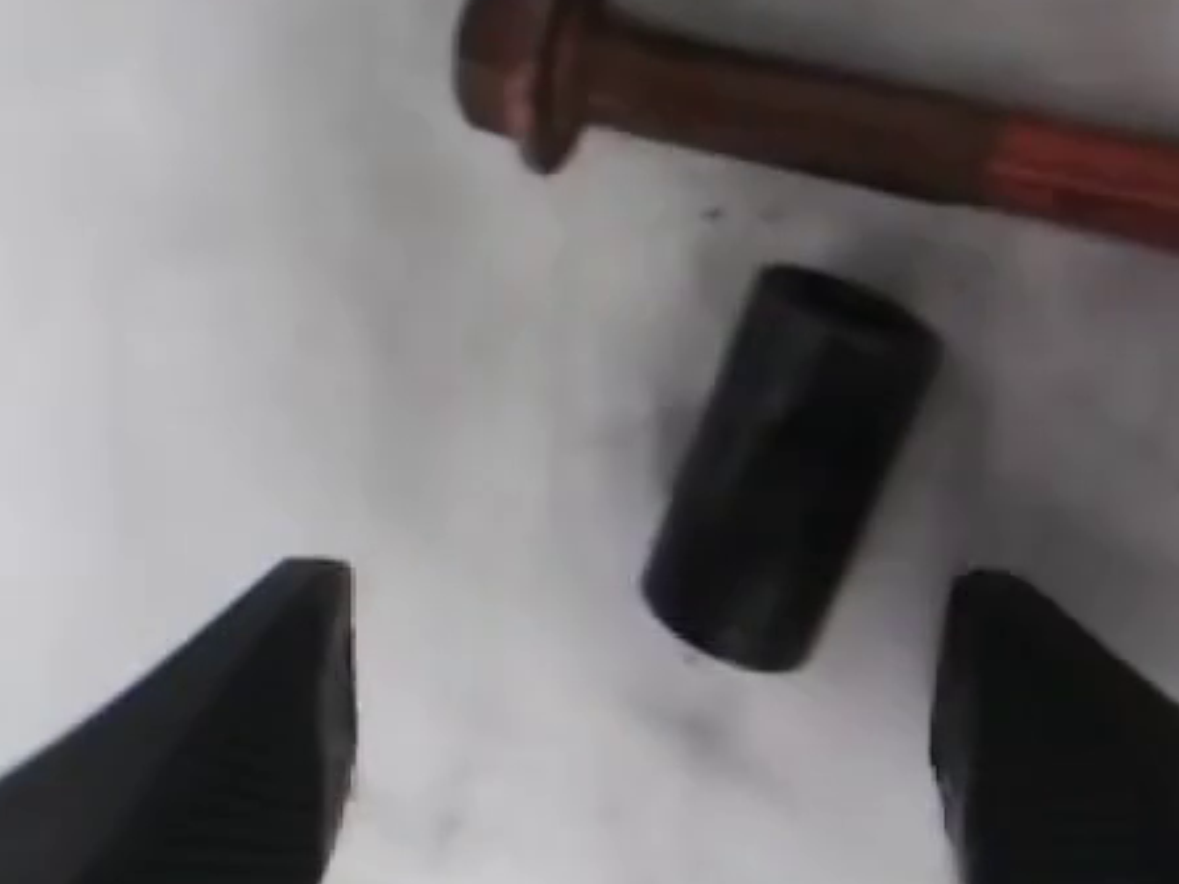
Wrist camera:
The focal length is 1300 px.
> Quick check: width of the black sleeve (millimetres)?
17 mm
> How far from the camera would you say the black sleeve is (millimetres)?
111 mm
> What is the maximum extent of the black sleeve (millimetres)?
36 mm
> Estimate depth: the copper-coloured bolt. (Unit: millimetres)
109 mm
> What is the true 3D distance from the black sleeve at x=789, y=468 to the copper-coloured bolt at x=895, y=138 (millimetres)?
29 mm
